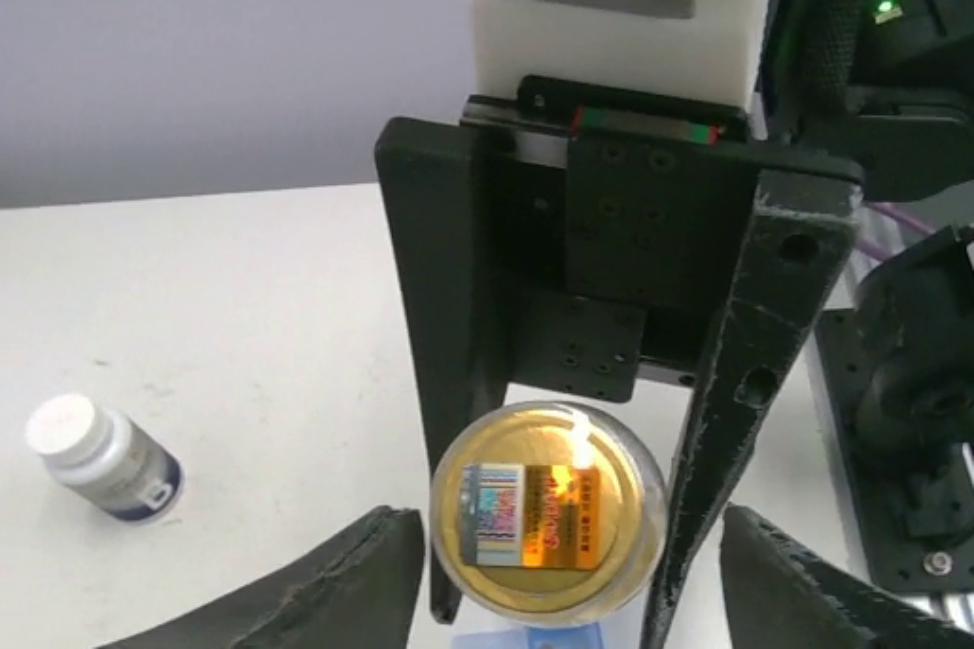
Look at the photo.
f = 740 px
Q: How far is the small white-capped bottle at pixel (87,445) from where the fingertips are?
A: approximately 0.364 metres
